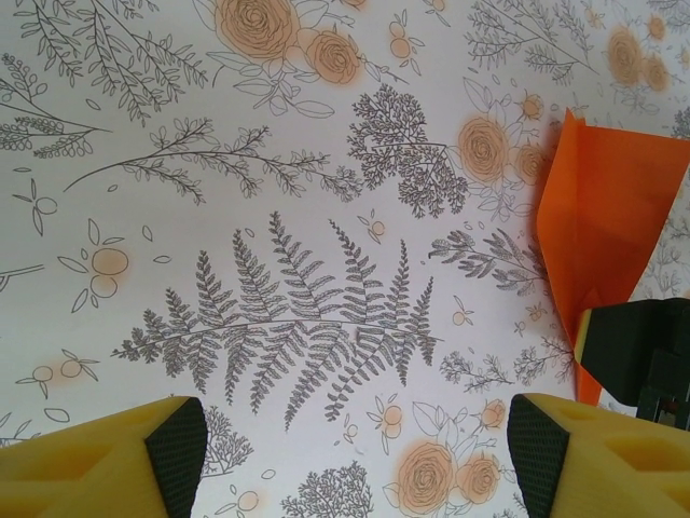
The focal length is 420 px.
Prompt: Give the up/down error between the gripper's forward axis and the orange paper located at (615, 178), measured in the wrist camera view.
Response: 1 mm up.

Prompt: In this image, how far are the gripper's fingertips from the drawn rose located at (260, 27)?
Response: About 184 mm.

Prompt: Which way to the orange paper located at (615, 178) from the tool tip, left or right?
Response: Right.

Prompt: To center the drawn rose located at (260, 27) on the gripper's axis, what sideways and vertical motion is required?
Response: 44 mm left / 85 mm up.

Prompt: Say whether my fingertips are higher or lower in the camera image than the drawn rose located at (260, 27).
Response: Lower.

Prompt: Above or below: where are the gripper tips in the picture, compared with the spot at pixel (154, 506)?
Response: Above.

